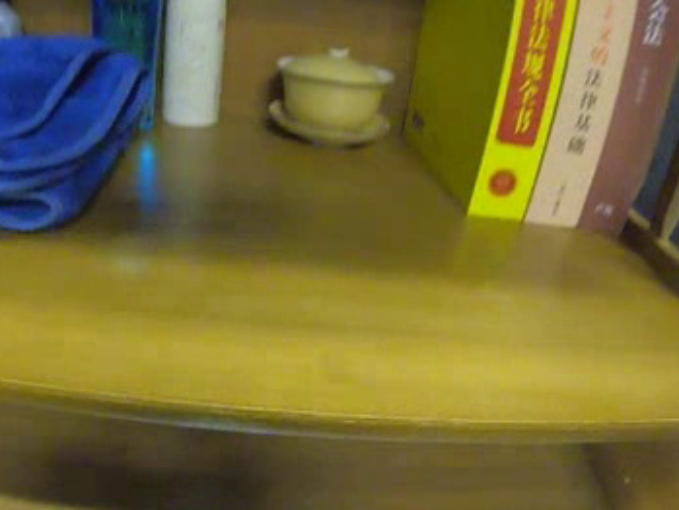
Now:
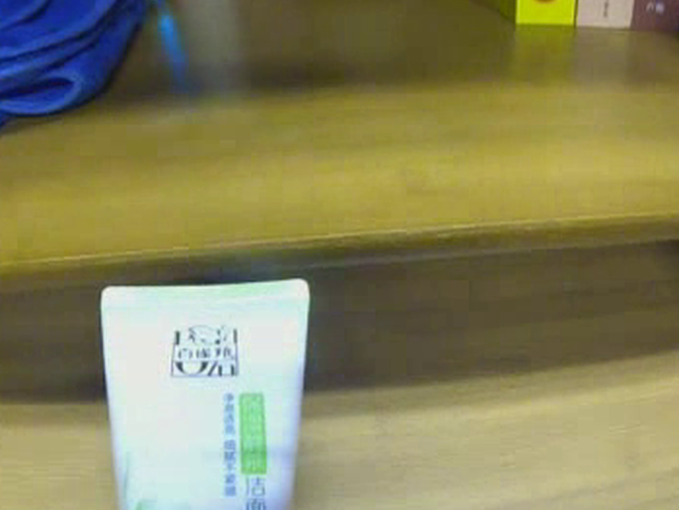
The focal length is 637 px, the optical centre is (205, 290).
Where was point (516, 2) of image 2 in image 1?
[472, 193]
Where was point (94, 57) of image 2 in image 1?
[75, 184]
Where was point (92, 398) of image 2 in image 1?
[5, 493]
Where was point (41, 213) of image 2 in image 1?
[0, 329]
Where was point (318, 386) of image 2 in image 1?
out of view
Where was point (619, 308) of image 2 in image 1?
[505, 482]
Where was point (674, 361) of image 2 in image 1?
out of view
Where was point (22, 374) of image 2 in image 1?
out of view
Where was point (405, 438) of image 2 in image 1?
out of view
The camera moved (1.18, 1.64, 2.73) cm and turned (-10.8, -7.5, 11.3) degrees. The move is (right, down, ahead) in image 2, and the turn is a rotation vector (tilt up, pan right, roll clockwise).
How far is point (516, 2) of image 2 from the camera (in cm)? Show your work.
Match in image 1: (472, 193)
Lens distortion: too large to triangulate
Depth by eye ~ 30.3 cm
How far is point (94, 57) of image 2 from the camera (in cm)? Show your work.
Match in image 1: (75, 184)
Lens distortion: too large to triangulate
Depth by eye ~ 29.3 cm
